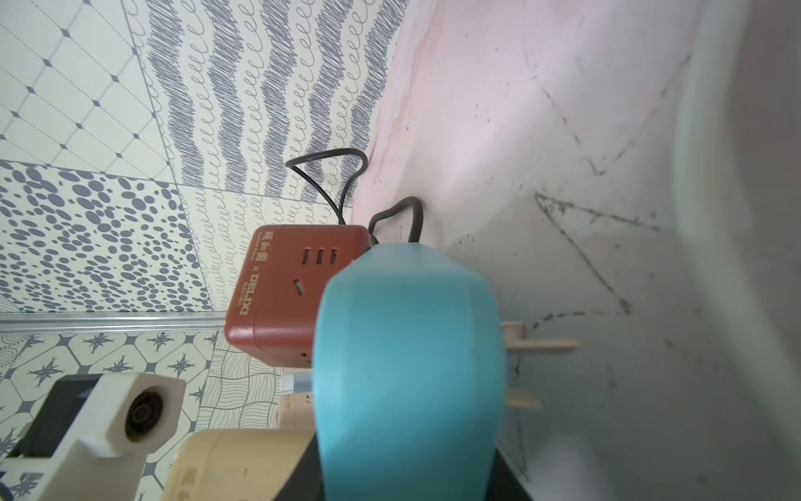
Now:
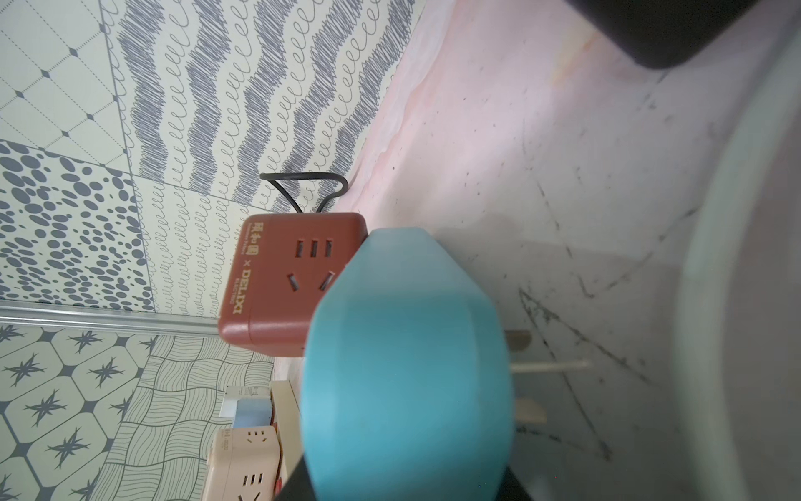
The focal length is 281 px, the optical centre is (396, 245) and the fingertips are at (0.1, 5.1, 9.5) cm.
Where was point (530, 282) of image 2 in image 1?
[544, 182]
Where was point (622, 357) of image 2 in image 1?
[634, 217]
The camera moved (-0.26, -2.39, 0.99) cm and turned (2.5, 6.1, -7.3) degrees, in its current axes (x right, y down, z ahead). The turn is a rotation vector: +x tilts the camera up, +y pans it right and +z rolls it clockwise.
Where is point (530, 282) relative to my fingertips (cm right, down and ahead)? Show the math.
Match in image 1: (544, 182)
Lens distortion: small, but non-square pixels can throw off triangulation
Depth ≈ 10.4 cm
Right of the camera = (x - centre x) * depth / focal length = (530 - 396) * 10.4 / 281 = 5.0 cm
Down from the camera = (y - centre y) * depth / focal length = (282 - 245) * 10.4 / 281 = 1.4 cm
Offset = (right, down, depth) - fingertips = (5.0, 1.4, 10.4) - (0.1, 5.1, 9.5) = (4.9, -3.7, 0.9) cm
Would closing now pinch that exact spot? no
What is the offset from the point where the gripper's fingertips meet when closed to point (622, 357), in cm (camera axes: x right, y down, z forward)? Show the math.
Match in image 1: (634, 217)
Lens distortion: small, but non-square pixels can throw off triangulation
Depth ≈ 7.6 cm
Right of the camera ≈ 6.1 cm
Down from the camera ≈ 2.8 cm
Offset = (right, down, depth) - fingertips = (6.1, 2.8, 7.6) - (0.1, 5.1, 9.5) = (6.0, -2.3, -1.9) cm
Would closing now pinch that exact spot? no
